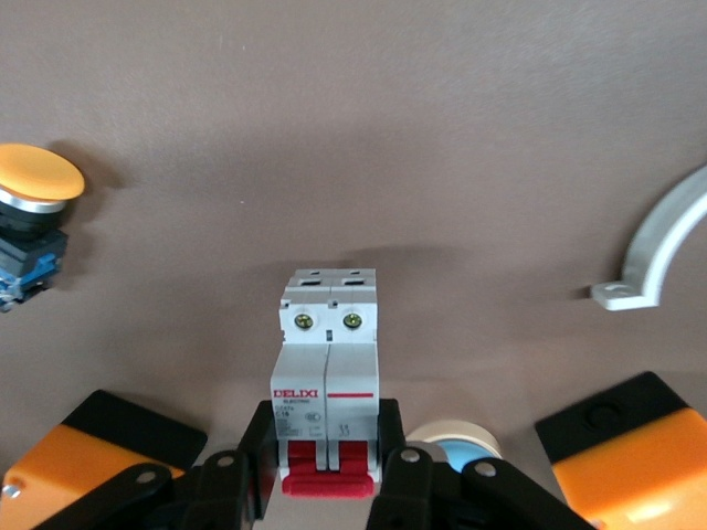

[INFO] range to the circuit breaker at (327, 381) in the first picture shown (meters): 0.142
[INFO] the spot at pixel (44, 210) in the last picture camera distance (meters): 0.199
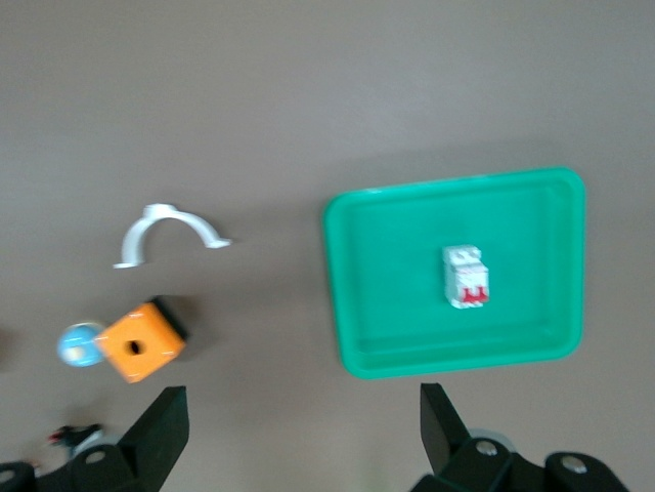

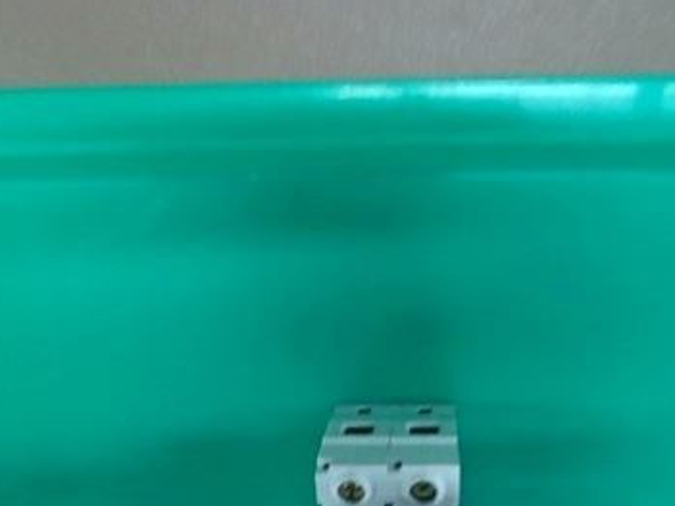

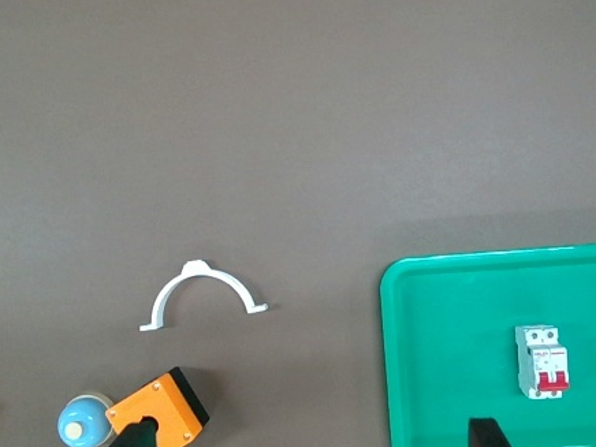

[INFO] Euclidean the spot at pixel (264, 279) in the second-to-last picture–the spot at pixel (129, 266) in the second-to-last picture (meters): 0.038
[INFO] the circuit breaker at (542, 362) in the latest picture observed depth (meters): 0.529
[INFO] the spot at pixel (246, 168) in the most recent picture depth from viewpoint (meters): 0.641
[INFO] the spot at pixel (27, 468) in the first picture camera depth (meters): 0.209
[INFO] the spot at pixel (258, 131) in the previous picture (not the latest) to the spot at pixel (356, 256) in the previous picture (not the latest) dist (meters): 0.046
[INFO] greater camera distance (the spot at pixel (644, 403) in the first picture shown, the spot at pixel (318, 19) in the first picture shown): spot at pixel (644, 403) in the first picture shown
